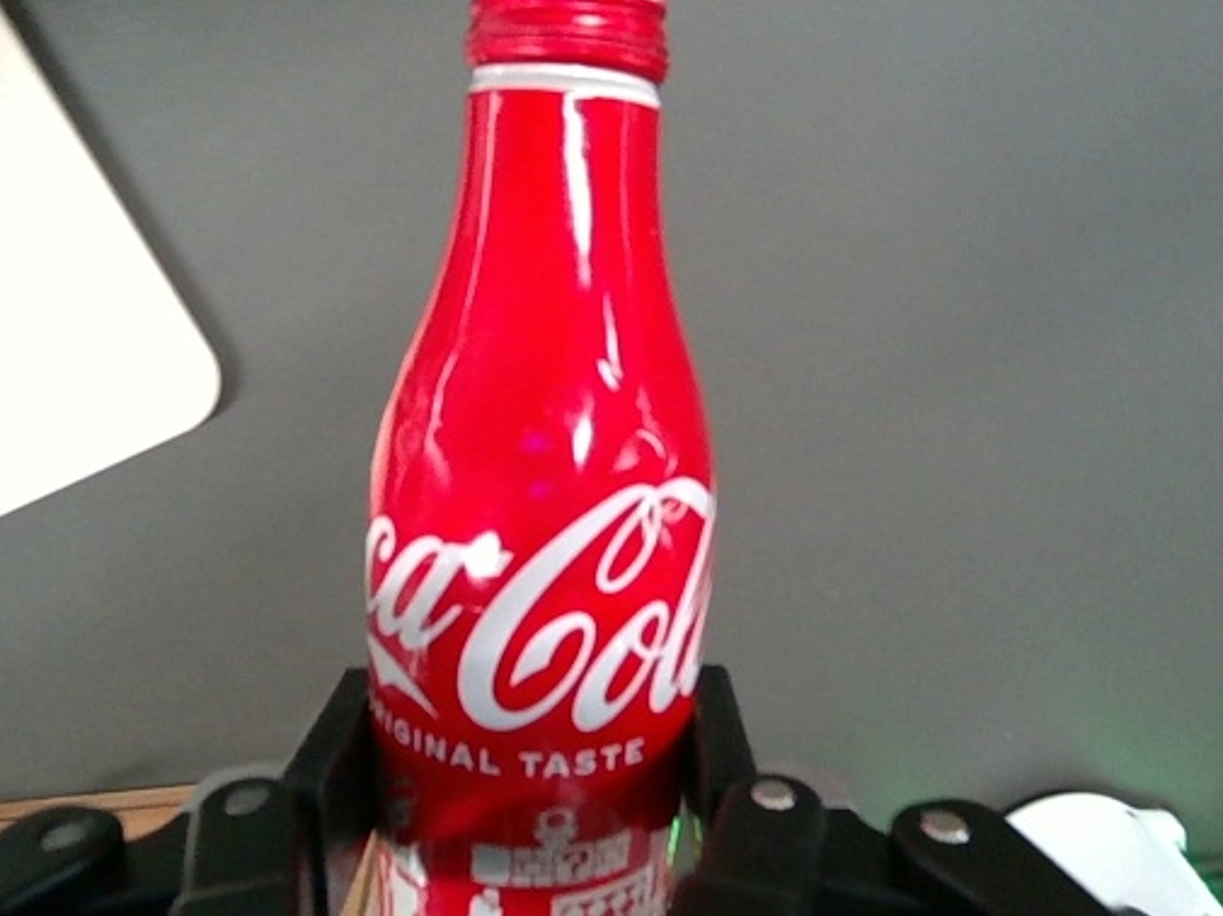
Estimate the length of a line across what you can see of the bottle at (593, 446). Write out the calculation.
True size ≈ 4.6 cm
Endpoints: (380, 444), (709, 448)
Size in the image = √((709 - 380)² + (448 - 444)²) = 329 px
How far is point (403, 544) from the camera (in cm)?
12.5
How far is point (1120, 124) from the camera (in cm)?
50.9
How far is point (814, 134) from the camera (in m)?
0.496
